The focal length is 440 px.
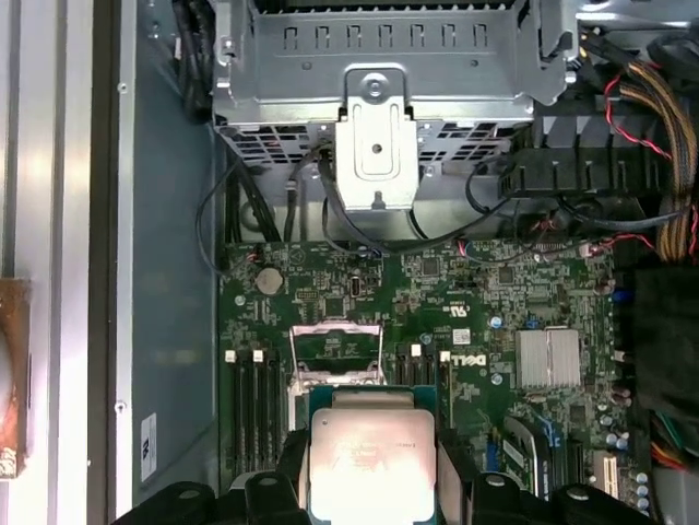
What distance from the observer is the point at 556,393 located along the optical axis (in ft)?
1.070

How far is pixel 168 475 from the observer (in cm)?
24.2

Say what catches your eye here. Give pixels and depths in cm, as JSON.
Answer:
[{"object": "green motherboard", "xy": [481, 317], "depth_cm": 33.1}, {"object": "cpu", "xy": [370, 459], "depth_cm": 14.5}, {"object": "open socket", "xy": [333, 356], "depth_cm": 33.0}]

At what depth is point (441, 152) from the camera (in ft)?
1.051

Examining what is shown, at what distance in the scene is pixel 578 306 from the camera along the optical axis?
0.331 metres

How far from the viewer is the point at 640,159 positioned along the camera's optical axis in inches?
10.27

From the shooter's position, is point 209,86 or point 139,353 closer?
point 139,353

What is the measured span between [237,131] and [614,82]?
22.3cm

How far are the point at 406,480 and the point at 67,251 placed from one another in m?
0.341

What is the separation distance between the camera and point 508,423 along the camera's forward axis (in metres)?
0.298

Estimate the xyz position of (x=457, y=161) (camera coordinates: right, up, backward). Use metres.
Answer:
(0.087, 0.084, -0.344)

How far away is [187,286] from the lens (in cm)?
27.3

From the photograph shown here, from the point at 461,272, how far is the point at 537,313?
0.066 metres

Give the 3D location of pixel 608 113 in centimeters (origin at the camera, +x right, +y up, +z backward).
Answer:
(15.2, 8.9, -24.8)

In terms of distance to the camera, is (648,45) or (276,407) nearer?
(648,45)

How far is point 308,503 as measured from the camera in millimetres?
147

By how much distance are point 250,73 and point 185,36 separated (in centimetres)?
3.7

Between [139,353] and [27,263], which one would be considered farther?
[27,263]
